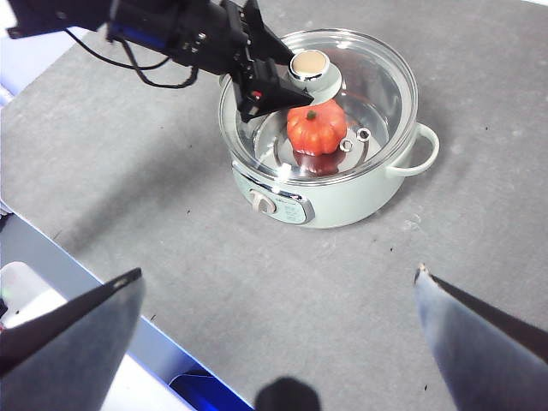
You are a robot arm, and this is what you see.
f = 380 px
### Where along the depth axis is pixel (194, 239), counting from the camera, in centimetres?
56.1 cm

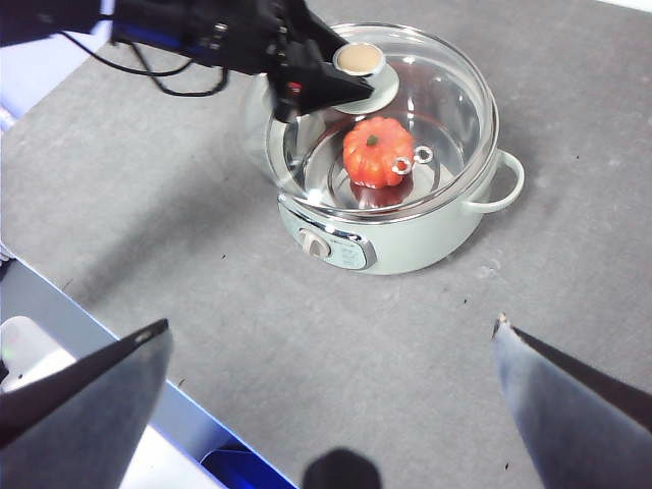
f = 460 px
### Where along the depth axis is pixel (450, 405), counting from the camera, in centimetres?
46.0 cm

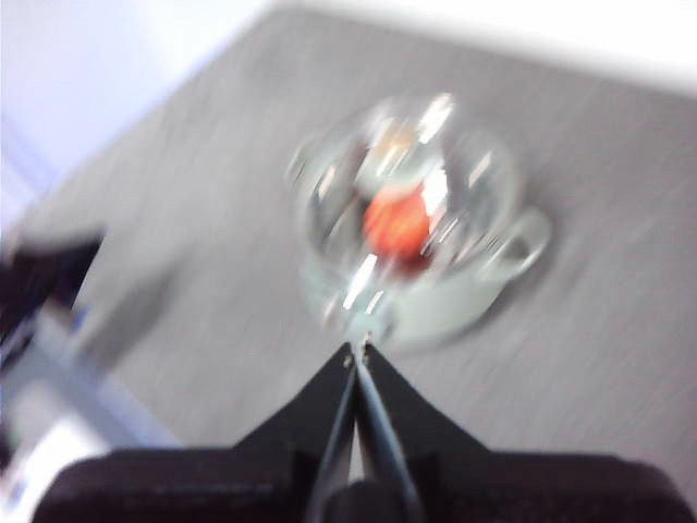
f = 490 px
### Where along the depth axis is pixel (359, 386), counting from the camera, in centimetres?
11.2 cm

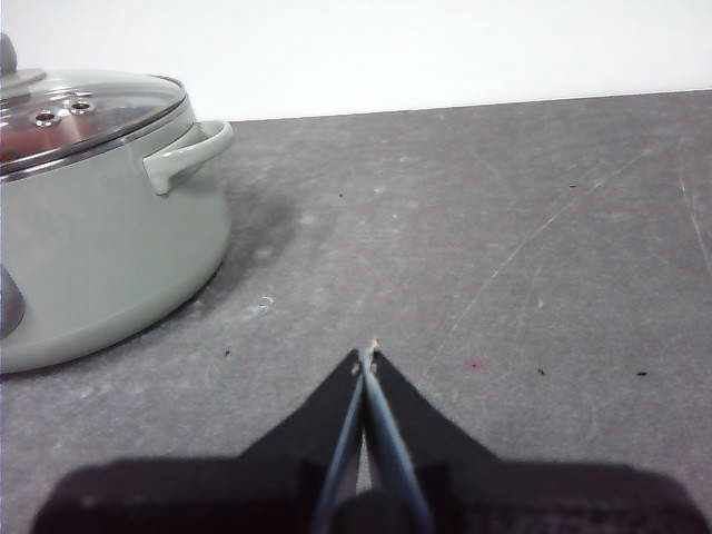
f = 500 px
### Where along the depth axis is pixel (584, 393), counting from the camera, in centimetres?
26.9 cm

